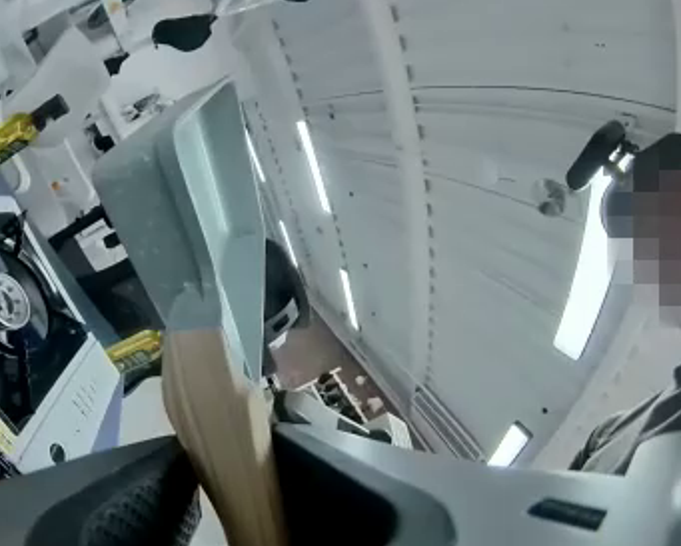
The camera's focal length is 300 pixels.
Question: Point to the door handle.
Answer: I can't spot any door handle.

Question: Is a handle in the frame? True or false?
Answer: True

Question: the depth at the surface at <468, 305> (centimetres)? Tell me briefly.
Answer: About 305 cm from the camera.

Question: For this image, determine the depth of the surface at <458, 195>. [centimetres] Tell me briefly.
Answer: Roughly 255 cm.

